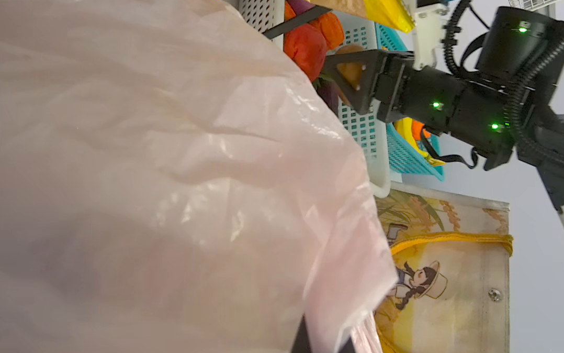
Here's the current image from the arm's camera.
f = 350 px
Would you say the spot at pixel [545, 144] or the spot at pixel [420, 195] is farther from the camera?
The spot at pixel [420, 195].

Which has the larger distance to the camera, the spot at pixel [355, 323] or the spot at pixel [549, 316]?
The spot at pixel [549, 316].

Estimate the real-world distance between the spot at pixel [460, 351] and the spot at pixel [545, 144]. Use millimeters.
241 millimetres.

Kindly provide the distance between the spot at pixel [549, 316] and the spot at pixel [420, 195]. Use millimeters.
441 millimetres.

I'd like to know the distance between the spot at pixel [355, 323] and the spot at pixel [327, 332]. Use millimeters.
7 millimetres.

